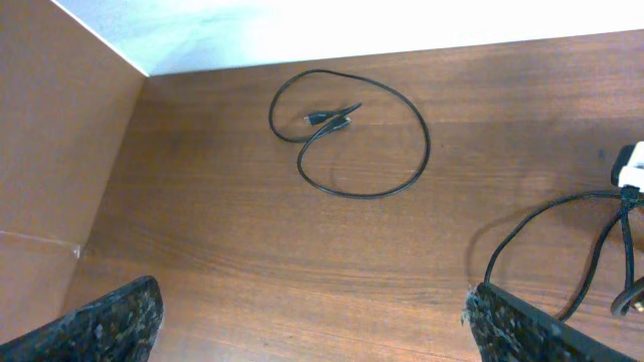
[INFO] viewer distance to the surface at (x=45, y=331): 6 centimeters
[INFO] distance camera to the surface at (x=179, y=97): 72 centimeters
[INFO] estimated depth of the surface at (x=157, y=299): 9 centimeters
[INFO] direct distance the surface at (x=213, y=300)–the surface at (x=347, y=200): 27 centimeters
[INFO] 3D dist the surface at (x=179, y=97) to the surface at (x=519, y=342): 78 centimeters
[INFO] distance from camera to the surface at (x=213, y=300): 53 centimeters
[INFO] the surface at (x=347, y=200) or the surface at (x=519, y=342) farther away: the surface at (x=347, y=200)
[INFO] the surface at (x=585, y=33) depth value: 50 centimeters
